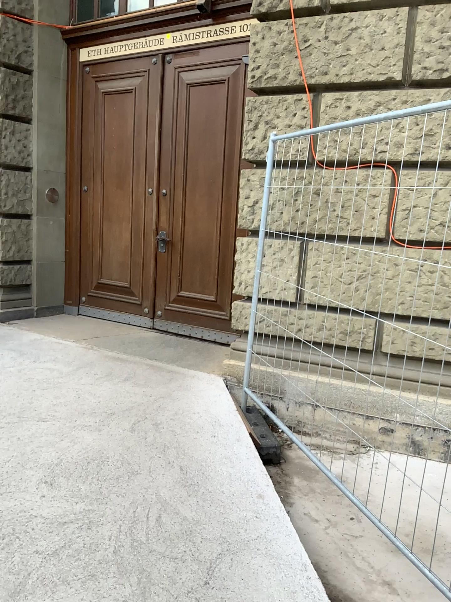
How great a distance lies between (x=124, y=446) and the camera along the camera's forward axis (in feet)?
9.30

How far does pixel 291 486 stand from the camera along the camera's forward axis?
9.77 feet

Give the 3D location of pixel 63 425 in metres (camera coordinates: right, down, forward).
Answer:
(-0.99, 0.77, 3.05)

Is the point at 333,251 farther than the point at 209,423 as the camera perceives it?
Yes

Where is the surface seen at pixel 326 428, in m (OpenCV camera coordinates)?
(0.73, 0.94, 3.65)

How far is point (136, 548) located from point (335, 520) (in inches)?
44.8

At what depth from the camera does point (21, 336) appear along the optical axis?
4809 millimetres

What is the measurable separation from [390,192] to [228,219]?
6.59 feet

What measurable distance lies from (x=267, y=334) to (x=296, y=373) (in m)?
0.36

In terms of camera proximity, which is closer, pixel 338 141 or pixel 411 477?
pixel 411 477

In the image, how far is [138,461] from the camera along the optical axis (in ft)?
8.84

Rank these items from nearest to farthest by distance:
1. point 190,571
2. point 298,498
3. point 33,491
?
point 190,571 → point 33,491 → point 298,498

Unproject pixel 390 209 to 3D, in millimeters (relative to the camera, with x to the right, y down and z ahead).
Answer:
(985, -541, 3025)

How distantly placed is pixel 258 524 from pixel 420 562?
81cm

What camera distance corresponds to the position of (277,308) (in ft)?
12.3

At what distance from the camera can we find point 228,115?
466 cm

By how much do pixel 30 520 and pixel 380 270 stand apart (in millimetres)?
2516

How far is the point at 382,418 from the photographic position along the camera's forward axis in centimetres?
351

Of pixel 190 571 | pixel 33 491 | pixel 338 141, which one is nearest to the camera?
pixel 190 571

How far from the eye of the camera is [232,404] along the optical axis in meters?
3.50

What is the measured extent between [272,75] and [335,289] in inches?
62.9

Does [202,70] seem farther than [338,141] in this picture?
Yes

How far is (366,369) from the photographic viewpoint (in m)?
3.56
